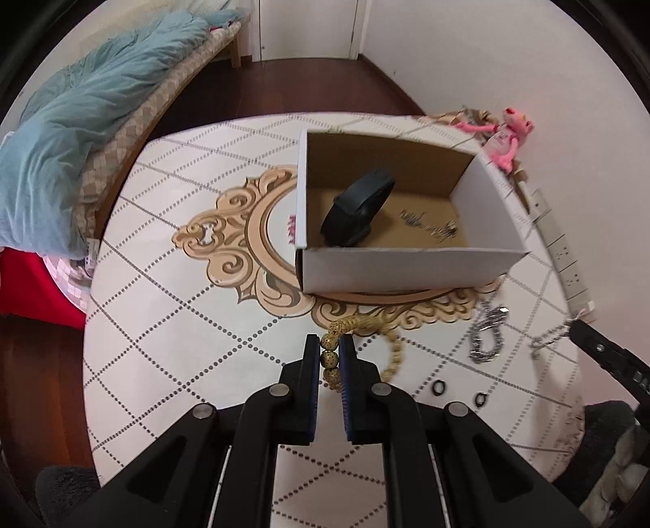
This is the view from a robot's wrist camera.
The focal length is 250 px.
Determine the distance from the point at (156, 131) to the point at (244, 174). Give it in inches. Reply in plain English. The point at (156, 131) and the point at (244, 174) are 53.5 inches apart.
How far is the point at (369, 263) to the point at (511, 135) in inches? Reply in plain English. Between the point at (369, 263) and the point at (511, 135), the distance is 32.1 inches.
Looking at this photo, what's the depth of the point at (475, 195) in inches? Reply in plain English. Looking through the camera, the point at (475, 195) is about 8.5 inches away.
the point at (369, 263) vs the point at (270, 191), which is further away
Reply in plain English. Ranking the point at (369, 263) and the point at (270, 191) by depth, the farther comes out as the point at (270, 191).
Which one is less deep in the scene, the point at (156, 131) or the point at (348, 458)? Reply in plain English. Between the point at (348, 458) and the point at (156, 131), the nearer to the camera turns out to be the point at (348, 458).
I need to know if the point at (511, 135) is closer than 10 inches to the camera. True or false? false
